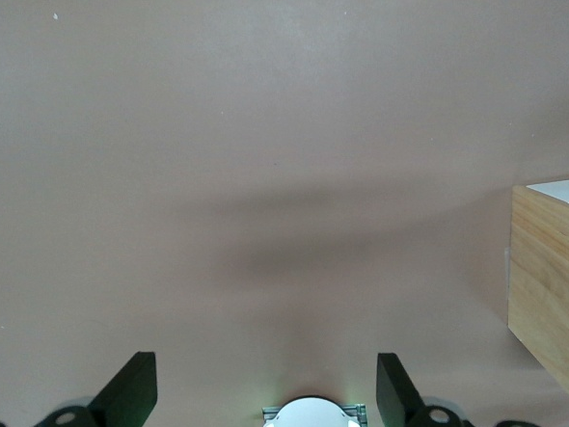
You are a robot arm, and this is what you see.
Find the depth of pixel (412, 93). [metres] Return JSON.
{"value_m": 0.534}
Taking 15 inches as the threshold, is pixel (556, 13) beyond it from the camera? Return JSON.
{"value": true}
